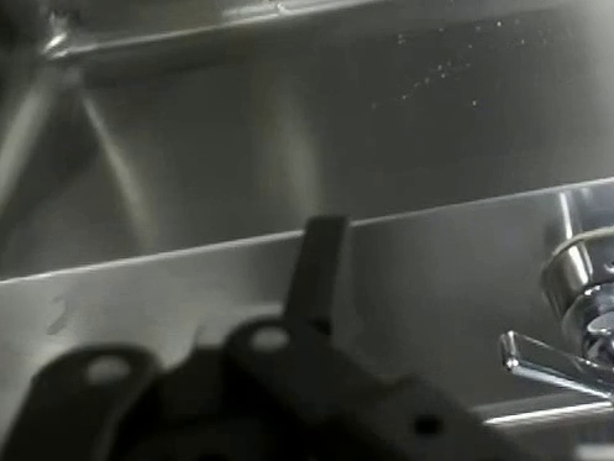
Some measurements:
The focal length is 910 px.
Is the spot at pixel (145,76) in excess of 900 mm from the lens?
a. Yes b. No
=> b
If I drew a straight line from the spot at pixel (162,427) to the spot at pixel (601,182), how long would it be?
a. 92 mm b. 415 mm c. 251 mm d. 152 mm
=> c
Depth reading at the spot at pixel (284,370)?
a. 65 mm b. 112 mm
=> b
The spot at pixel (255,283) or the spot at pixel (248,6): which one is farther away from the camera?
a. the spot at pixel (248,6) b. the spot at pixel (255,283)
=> a
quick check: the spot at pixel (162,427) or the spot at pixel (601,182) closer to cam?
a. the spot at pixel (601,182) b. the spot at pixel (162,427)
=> b
